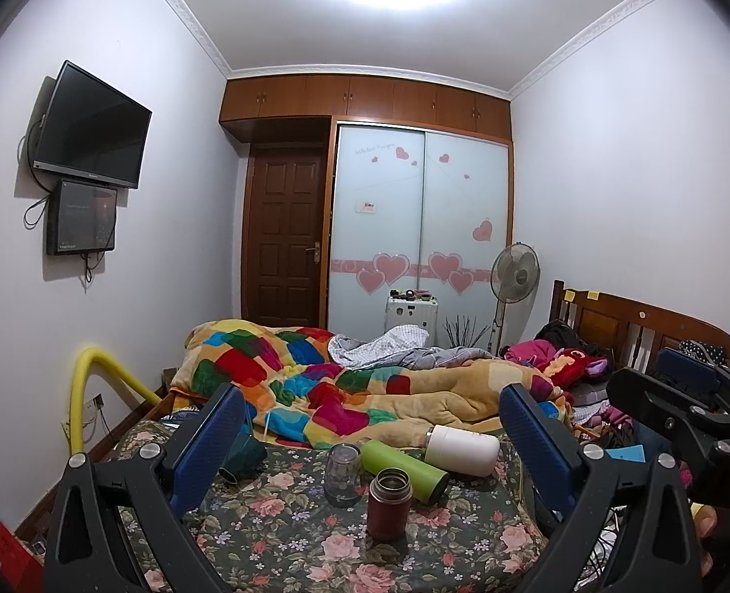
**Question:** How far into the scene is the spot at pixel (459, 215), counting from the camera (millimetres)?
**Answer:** ~2353 millimetres

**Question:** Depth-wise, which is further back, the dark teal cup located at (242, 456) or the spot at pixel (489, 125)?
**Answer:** The spot at pixel (489, 125)

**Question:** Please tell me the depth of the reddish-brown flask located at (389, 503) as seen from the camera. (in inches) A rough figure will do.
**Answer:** ~13 inches

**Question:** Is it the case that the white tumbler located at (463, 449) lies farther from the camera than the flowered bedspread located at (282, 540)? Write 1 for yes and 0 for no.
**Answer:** 1

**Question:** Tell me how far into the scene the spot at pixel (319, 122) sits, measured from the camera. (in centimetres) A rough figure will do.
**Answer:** ~229 centimetres

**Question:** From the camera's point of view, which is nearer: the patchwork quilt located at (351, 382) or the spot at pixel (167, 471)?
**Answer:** The spot at pixel (167, 471)

